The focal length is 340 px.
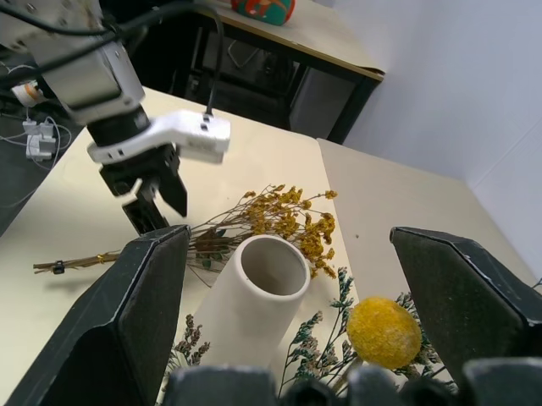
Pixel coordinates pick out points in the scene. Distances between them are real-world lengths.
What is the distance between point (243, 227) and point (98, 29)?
0.239 meters

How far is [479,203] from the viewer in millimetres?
733

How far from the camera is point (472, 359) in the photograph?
0.069m

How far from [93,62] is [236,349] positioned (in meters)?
0.235

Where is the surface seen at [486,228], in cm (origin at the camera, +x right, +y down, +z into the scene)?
(47.2, 5.5, 71.1)

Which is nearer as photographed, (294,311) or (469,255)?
(469,255)

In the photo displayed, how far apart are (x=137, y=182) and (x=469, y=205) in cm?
74.3

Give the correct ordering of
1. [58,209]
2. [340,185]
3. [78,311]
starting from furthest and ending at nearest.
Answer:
[340,185]
[58,209]
[78,311]

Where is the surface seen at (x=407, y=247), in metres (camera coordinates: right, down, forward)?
(0.041, 0.013, 0.097)

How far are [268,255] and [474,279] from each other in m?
0.192

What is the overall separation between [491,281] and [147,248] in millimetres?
72

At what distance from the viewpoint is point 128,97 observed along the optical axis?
0.874ft

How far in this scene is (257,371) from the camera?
5.3 centimetres

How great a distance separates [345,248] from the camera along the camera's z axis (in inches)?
19.57

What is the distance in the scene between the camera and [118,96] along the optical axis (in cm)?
26.3

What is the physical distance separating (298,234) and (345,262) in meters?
0.130

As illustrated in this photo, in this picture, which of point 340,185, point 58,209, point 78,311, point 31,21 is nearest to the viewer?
point 78,311

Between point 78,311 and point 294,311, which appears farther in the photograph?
point 294,311

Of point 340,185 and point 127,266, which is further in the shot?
point 340,185

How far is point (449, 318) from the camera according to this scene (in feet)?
0.253

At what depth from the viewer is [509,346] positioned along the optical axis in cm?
6.0

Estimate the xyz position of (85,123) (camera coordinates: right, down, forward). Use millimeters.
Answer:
(-152, -66, 275)

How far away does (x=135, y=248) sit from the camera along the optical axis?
75 mm
